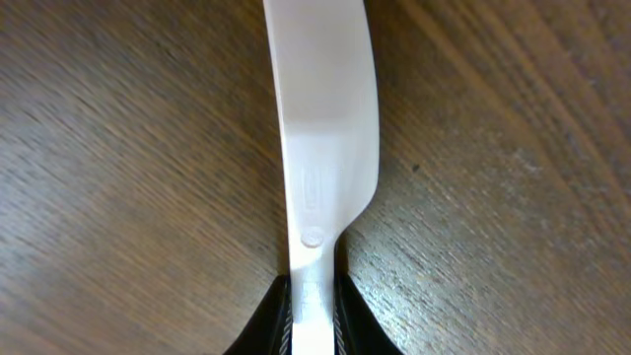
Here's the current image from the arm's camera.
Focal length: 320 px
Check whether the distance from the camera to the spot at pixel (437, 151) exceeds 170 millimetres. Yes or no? no
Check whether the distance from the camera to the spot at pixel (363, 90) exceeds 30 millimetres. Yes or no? yes
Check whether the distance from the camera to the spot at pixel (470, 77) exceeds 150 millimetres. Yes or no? no
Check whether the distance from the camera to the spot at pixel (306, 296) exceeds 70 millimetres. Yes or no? yes
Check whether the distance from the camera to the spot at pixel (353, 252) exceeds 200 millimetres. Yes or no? no
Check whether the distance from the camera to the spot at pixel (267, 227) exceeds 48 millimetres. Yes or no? yes
